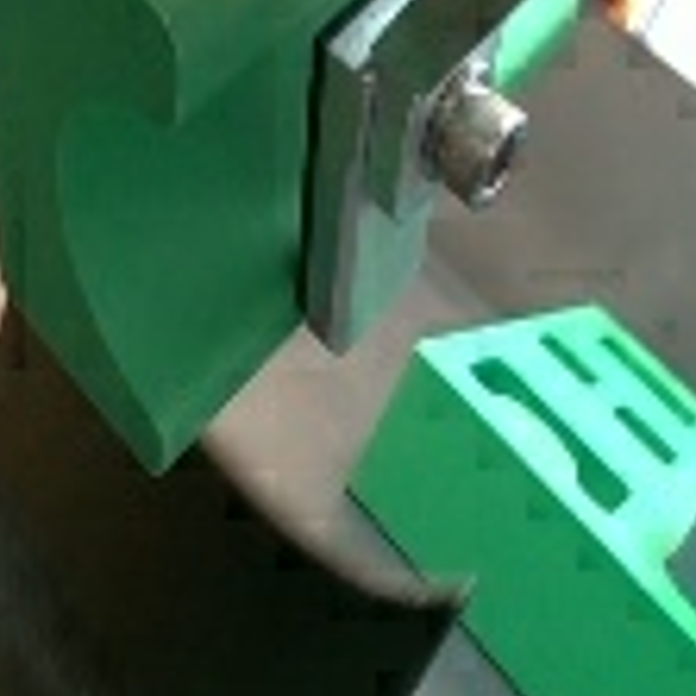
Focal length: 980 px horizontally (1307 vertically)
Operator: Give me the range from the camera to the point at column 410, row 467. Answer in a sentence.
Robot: The point at column 410, row 467 sits about 35 cm away.
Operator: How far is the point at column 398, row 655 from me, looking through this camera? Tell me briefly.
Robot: Approximately 19 cm.
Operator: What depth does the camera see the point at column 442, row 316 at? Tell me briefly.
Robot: Somewhere near 57 cm.
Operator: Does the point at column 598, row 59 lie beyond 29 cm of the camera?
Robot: yes
